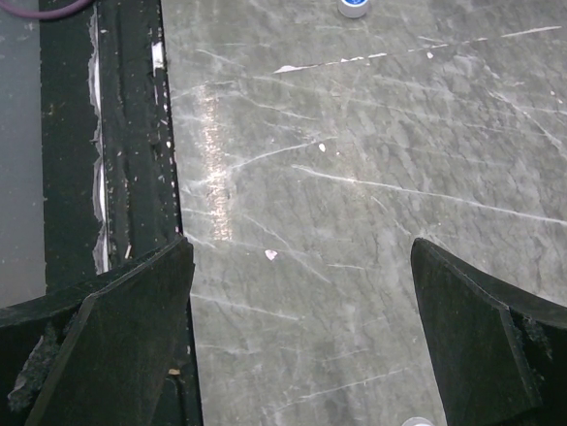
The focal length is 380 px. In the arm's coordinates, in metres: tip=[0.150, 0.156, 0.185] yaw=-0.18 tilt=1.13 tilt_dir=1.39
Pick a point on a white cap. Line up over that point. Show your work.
White cap: pixel (353, 2)
Going straight down, the gripper lands at: (310, 277)
Offset right in the picture ≈ 0.041 m
Offset up in the picture ≈ 0.261 m
Picture right, in the arm's axes = (cos(yaw), sin(yaw)) = (cos(-0.18), sin(-0.18)) = (0.984, -0.179)
Picture up, in the arm's axes = (-sin(yaw), cos(yaw)) = (0.179, 0.984)
Move = offset right × picture right + offset up × picture up = 0.041 × (0.984, -0.179) + 0.261 × (0.179, 0.984) = (0.087, 0.249) m
New position = tip + move = (0.150, 0.156) + (0.087, 0.249) = (0.237, 0.405) m
Distance to move = √(0.087² + 0.249²) = 0.264 m
Already lined up (within 0.02 m)? 0.264 ≥ 0.02, so no
